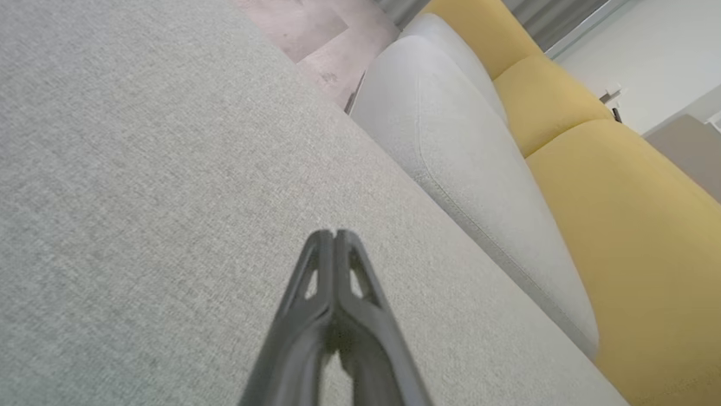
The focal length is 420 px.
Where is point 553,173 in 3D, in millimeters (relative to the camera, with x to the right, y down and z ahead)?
(649, -101, 1472)

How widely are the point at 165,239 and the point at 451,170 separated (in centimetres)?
56.7

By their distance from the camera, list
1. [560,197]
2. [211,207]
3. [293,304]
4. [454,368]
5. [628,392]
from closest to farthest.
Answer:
[293,304] < [211,207] < [454,368] < [628,392] < [560,197]

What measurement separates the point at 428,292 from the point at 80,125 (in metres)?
0.228

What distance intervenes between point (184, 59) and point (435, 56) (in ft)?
3.728

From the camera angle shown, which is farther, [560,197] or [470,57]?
[470,57]

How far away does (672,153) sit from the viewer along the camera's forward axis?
1.582 metres

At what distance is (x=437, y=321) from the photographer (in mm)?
280

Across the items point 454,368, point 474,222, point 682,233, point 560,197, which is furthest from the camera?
point 560,197

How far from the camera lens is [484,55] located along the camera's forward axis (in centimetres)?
267.2

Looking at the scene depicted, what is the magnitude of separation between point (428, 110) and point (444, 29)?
1.654m

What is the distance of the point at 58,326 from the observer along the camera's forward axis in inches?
4.88

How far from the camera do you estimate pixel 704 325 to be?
2.489 feet

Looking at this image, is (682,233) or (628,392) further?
(682,233)

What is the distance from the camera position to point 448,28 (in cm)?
237.7

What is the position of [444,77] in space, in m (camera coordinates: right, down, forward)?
(0.218, -0.327, 1.123)

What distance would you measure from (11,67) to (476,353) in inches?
11.99

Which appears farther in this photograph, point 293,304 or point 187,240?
point 187,240

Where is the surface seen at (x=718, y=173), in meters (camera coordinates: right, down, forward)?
(1.119, -0.091, 1.363)

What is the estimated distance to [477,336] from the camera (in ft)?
1.009

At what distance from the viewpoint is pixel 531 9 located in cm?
330.8

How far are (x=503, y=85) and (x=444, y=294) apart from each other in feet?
7.893

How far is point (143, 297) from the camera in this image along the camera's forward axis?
0.486ft
